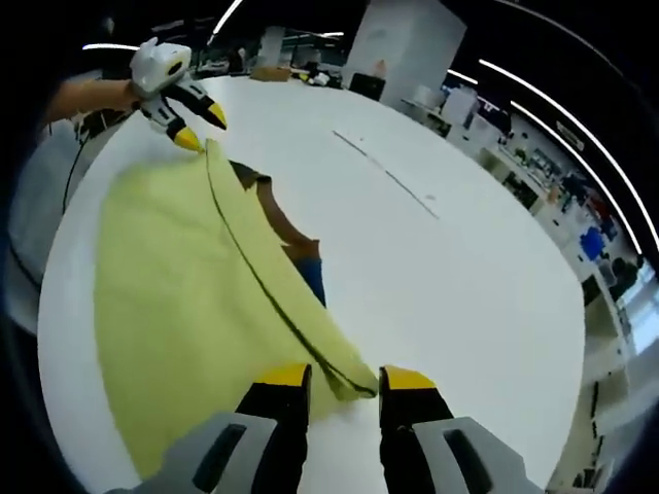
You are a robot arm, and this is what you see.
[request] Can you tell me whether the surface at (477, 106) or the brown template at (284, 221) is closer to the camera?
a) the brown template at (284, 221) b) the surface at (477, 106)
[reply] a
[request] Could you tell me how far apart the brown template at (284, 221) and the surface at (470, 171) really are?
a) 279mm b) 1322mm c) 607mm d) 128mm
[reply] c
[request] Find the distance between the surface at (304, 388) and the camera.
a) 179mm b) 120mm c) 81mm d) 265mm
[reply] c
[request] Which one is deeper in the image, the surface at (330, 272) or the surface at (373, 167)?
a) the surface at (330, 272) b) the surface at (373, 167)
[reply] b
